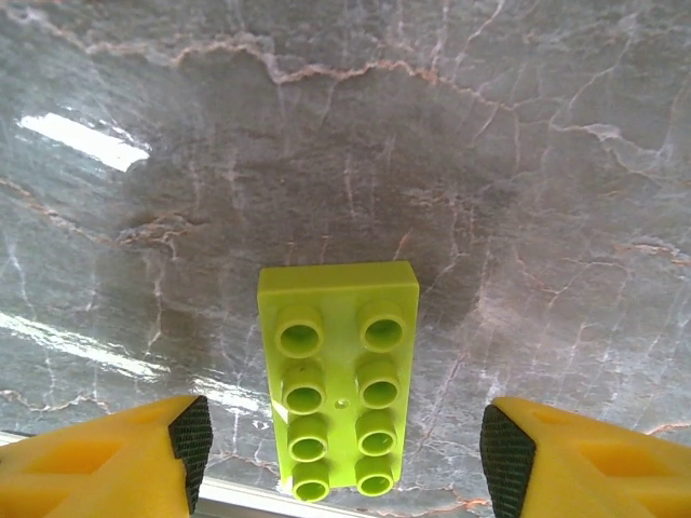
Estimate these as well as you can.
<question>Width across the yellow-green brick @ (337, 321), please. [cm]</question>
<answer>roughly 3.1 cm</answer>
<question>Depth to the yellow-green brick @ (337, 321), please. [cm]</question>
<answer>roughly 8.5 cm</answer>
